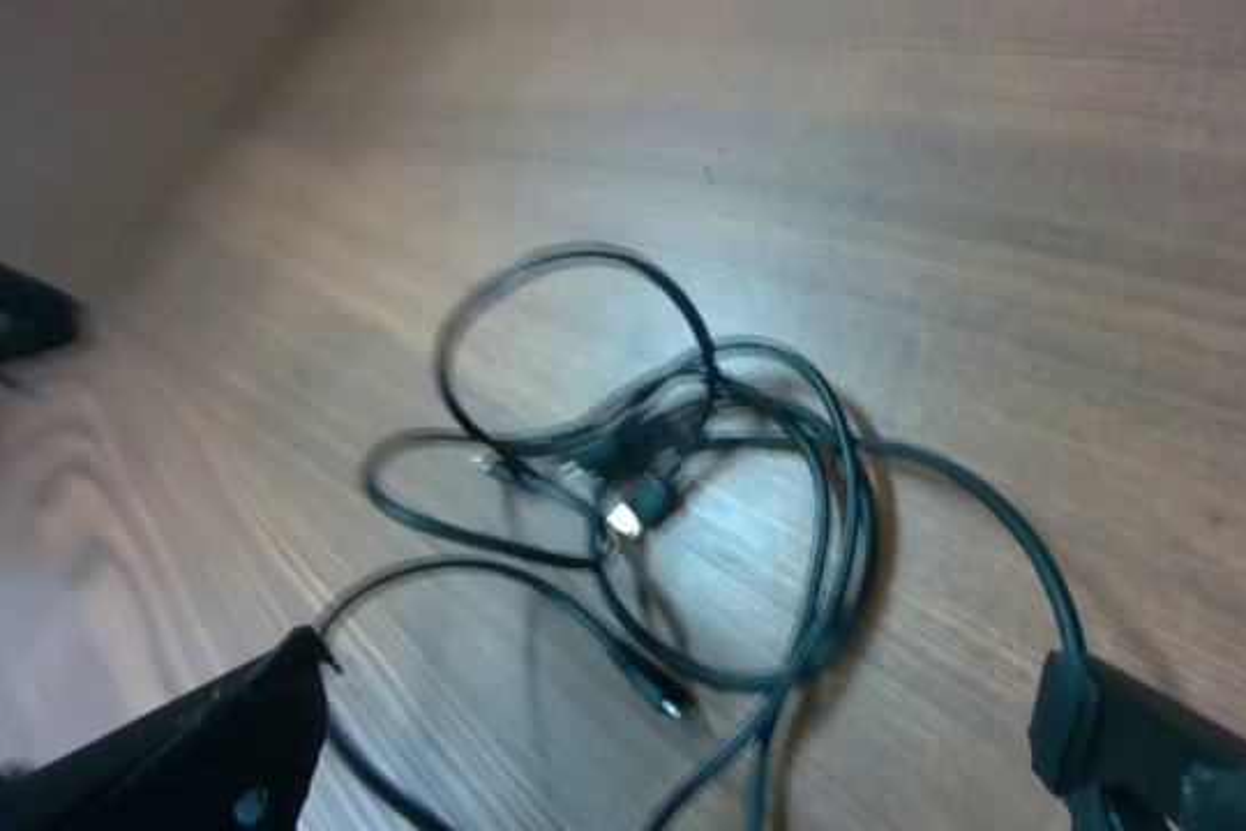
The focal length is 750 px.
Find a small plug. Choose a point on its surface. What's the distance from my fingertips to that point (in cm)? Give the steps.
Where the fingertips would meet: pixel (689, 689), depth ≈ 9.5 cm
Small plug: pixel (656, 684), depth ≈ 27.9 cm
Forward = object depth - fingertip depth = 27.9 - 9.5 = 18.4 cm
Right of the fingertips ≈ -1.3 cm
Down from the fingertips ≈ 6.6 cm
Straight-line distance = √(forward² + right² + down²) = √(18.4² + (-1.3)² + 6.6²) = 19.6 cm
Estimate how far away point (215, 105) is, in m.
0.75
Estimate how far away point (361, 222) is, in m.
0.55
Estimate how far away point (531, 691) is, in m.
0.31
